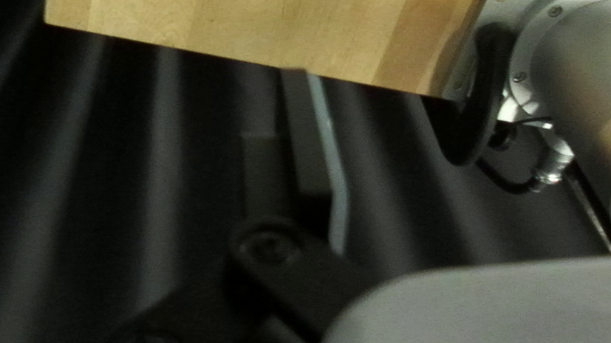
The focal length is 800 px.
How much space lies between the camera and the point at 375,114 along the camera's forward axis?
914mm

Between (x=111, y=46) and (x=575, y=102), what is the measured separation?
563 millimetres

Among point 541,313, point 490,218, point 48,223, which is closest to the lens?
point 541,313

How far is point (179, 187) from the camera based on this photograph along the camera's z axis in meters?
0.755

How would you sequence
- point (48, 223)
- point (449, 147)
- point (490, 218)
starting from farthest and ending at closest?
point (490, 218), point (48, 223), point (449, 147)

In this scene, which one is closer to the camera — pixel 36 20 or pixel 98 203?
pixel 98 203

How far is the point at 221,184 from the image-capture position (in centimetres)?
77.2

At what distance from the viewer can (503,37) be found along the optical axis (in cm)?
57.2

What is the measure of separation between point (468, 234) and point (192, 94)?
0.321 m

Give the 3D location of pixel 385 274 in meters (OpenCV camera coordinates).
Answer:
(0.068, 0.090, 0.731)

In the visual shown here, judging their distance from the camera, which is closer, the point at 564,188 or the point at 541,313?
the point at 541,313

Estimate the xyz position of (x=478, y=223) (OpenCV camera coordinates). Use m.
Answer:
(0.164, 0.049, 0.808)

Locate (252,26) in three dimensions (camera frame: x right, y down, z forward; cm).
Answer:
(-3.8, -10.2, 55.5)

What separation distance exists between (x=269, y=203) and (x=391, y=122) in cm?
79.8

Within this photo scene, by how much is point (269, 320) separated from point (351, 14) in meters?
0.474

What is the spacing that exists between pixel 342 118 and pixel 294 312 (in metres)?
0.804

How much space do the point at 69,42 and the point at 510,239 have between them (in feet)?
1.712

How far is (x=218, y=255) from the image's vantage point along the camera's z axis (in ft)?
2.312

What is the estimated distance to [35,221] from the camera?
67.9 centimetres

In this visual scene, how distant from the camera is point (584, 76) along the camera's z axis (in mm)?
510

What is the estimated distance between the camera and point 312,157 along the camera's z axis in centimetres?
11.8

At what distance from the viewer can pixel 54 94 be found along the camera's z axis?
81.4 centimetres

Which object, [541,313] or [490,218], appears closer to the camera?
[541,313]
